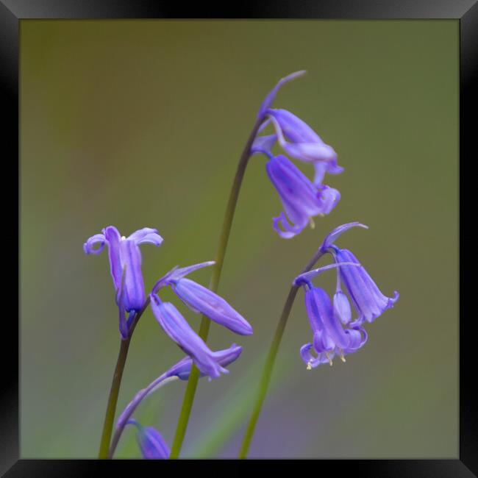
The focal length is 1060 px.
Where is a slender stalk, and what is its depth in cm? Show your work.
Position in the image: (214, 284)
Endpoints: (173, 455), (261, 117)
Size in the image = √((261 − 173)² + (455 − 117)²) = 349 px
Real size ≈ 6.0 cm
Distance from the camera = focal length × real size / size in the image = 1060 × 6.0 / 349 = 18.2 cm
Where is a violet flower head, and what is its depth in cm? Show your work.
Position in the image: (124, 267)
Endpoints: (112, 226), (126, 336)
Size in the image = √((126 − 112)² + (336 − 226)²) = 111 px
Real size ≈ 1.9 cm
Distance from the camera = focal length × real size / size in the image = 1060 × 1.9 / 111 = 18.1 cm
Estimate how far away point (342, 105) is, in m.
0.253
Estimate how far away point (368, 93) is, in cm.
25.1
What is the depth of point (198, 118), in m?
0.249
